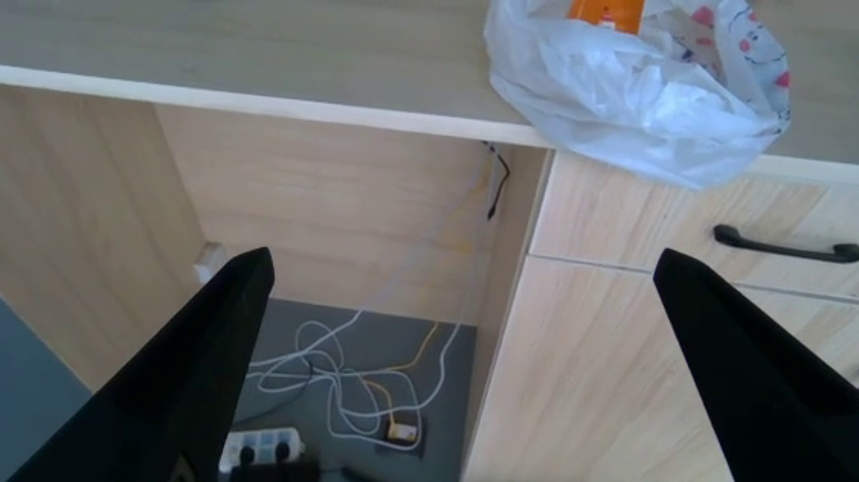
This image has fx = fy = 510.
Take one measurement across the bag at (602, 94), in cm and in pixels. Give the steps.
Real size ≈ 23.7 cm
Edges: (499, 94), (789, 94)
Apparent size = 789 - 499 = 290 px
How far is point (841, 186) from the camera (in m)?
0.407
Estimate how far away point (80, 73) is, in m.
0.434
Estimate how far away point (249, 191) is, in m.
1.109
